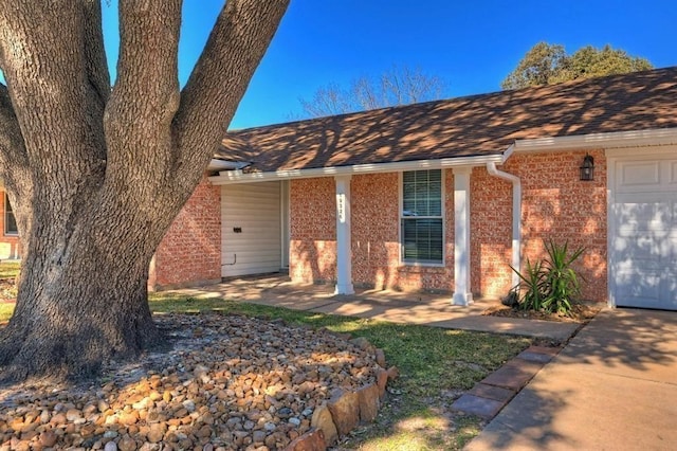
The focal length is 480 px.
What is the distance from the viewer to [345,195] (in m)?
9.28

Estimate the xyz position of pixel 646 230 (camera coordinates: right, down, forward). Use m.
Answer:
(4.73, 0.07, 7.39)

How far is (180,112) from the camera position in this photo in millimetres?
3900

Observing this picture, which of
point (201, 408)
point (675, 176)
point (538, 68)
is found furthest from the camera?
point (538, 68)

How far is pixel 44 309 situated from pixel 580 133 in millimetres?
7128

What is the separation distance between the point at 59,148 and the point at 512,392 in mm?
4107

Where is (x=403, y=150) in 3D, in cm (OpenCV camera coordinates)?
(120, -137, 887)

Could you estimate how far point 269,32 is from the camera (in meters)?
3.98

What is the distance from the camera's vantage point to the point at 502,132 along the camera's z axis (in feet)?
27.2

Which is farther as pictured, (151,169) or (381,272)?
(381,272)

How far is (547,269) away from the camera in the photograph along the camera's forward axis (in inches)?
310

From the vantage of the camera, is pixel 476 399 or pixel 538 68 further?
pixel 538 68

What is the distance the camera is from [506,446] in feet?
9.96

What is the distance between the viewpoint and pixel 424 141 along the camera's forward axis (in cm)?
908

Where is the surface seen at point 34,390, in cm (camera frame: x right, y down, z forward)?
(-217, 117, 344)

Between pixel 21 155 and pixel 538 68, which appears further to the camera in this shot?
pixel 538 68

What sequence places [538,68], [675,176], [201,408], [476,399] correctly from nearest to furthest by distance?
[201,408] → [476,399] → [675,176] → [538,68]

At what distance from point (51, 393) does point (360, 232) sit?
725 cm

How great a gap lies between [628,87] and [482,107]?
2.64 m

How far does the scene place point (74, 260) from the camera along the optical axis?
12.4 ft

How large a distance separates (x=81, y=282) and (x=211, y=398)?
1.47 metres

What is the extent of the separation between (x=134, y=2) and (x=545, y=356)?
4.86 meters

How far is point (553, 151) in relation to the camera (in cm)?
795
